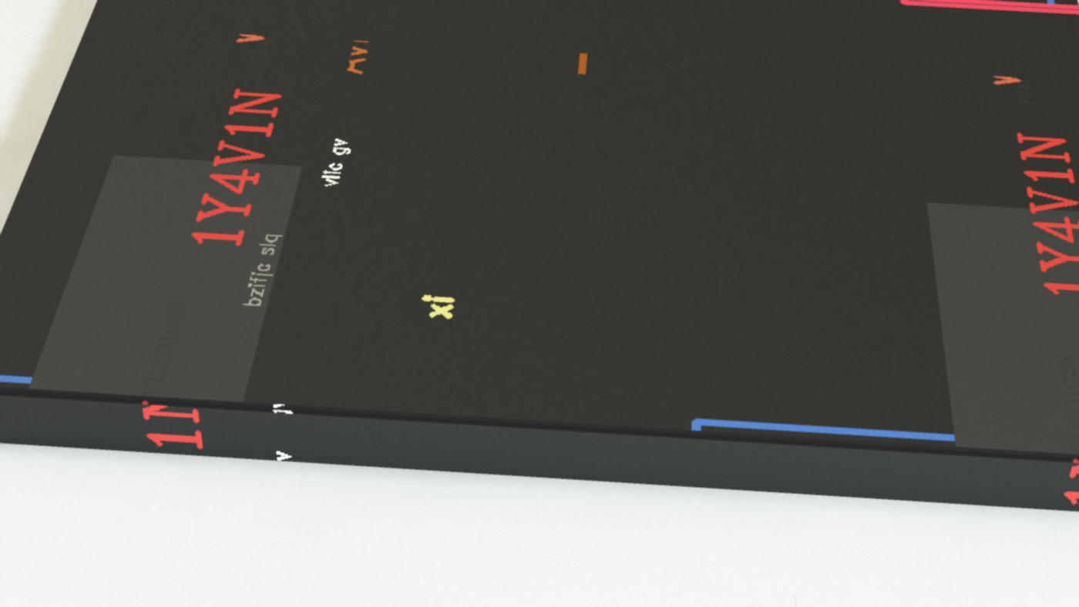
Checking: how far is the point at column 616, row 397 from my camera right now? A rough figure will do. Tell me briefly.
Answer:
About 337 millimetres.
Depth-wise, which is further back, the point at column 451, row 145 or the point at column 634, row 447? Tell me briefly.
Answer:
The point at column 451, row 145.
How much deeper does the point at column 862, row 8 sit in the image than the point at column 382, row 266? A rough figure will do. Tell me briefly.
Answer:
By about 64 millimetres.
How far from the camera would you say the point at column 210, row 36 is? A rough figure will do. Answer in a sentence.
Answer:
I'd estimate 412 millimetres.
